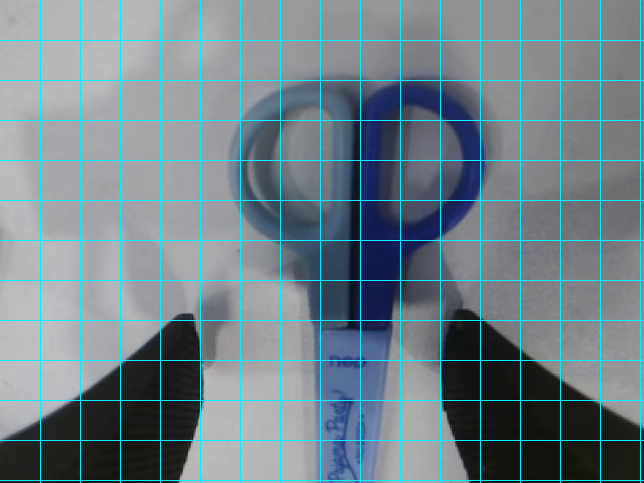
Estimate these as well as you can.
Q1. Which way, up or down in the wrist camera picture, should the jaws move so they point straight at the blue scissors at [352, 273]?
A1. Up, toward the blue scissors at [352, 273].

